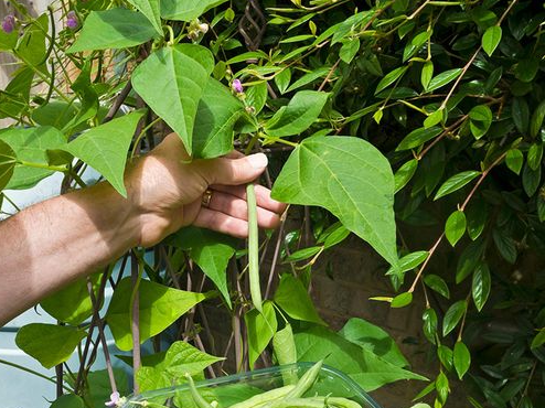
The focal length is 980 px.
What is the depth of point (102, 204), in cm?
81.5
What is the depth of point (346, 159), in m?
0.709
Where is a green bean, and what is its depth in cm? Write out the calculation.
Location: (254, 249)
Edge pixels: (250, 184), (257, 310)
Span in pixels = sqrt((257 - 250)**2 + (310 - 184)**2) = 126 px
Real span ~ 9.6 cm
Depth = focal length * real span / span in pixels = 980 * 9.6 / 126 = 74.7 cm
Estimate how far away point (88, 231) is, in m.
0.825
